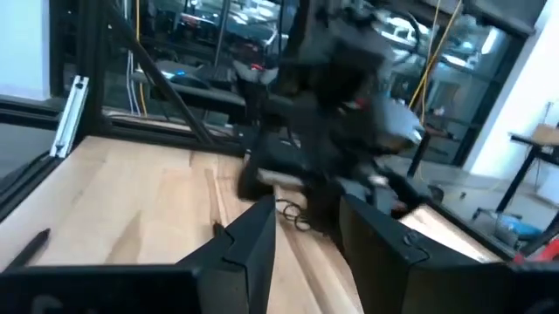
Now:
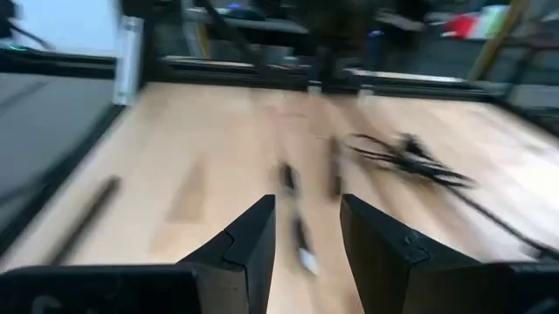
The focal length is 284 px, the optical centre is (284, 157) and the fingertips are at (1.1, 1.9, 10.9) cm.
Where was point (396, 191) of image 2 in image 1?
[311, 250]
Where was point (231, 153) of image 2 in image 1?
[167, 210]
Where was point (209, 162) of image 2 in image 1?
[145, 217]
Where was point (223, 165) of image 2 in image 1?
[158, 220]
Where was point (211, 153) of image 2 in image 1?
[147, 209]
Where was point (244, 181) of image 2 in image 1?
[179, 237]
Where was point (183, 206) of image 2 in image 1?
[121, 254]
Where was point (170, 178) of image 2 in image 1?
[104, 229]
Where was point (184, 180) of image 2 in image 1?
[120, 232]
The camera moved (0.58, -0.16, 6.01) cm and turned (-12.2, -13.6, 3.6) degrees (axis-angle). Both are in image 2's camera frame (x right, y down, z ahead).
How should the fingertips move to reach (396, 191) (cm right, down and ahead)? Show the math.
In image 1: (311, 250)
Lens distortion: small
Without the rotation = (311, 250) rotated by (12.2, 13.6, -3.6) degrees = (383, 185)
Parallax in x = 383 − 396 = -13 px
Pixels from centre = 383 − 284 = 99 px
Depth = (focal length × move right − pixels from centre × move ahead) / parallax = (284 × 0.58 − 99 × 6.01) / (-13) = (164.72 − 594.99) / (-13) = -430.27 / (-13) = 33.1 cm
Right of the camera = (x − centre x) × depth / focal length = (396 − 284) × 33.1 / 284 = 13.1 cm
Down from the camera = (y − centre y) × depth / focal length = (191 − 157) × 33.1 / 284 = 4.0 cm
From the fingertips = (right, down, depth) − fingertips = (13.1, 4.0, 33.1) − (1.1, 1.9, 10.9) = (12.0, 2.1, 22.2) cm
Would the fingertips close on that exact spot? no
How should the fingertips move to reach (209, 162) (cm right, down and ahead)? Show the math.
In image 1: (145, 217)
Lens distortion: small
Without the rotation = (145, 217) rotated by (12.2, 13.6, -3.6) degrees = (225, 159)
Parallax in x = 225 − 209 = 16 px
Pixels from centre = 225 − 284 = -59 px
Depth = (focal length × move right − pixels from centre × move ahead) / parallax = (284 × 0.58 − (-59) × 6.01) / 16 = (164.72 − (-354.59)) / 16 = 519.31 / 16 = 32.5 cm
Right of the camera = (x − centre x) × depth / focal length = (209 − 284) × 32.5 / 284 = -8.6 cm
Down from the camera = (y − centre y) × depth / focal length = (162 − 157) × 32.5 / 284 = 0.6 cm
From the fingertips = (right, down, depth) − fingertips = (-8.6, 0.6, 32.5) − (1.1, 1.9, 10.9) = (-9.7, -1.3, 21.6) cm
Would the fingertips close on that exact spot? no
